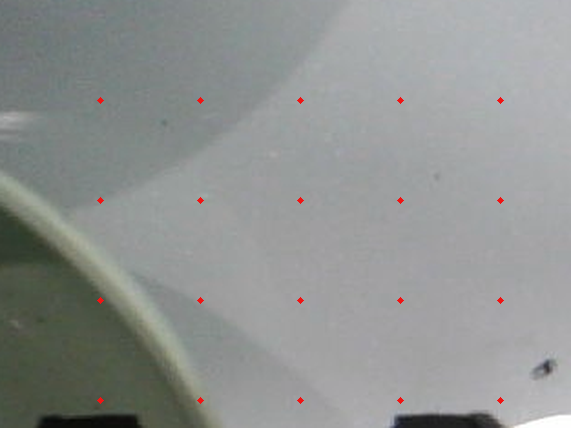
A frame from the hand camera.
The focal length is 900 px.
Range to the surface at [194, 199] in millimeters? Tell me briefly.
Close to 156 millimetres.
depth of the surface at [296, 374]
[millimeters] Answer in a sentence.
I'd estimate 160 millimetres.
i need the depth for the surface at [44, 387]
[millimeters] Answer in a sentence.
It's 157 millimetres away.
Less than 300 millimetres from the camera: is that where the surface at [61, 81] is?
yes
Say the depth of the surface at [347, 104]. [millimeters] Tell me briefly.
About 156 millimetres.
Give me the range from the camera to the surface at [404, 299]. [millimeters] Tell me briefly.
Somewhere near 159 millimetres.
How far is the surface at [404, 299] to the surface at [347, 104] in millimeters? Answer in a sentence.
That's roughly 36 millimetres.
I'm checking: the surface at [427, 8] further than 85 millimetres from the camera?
yes
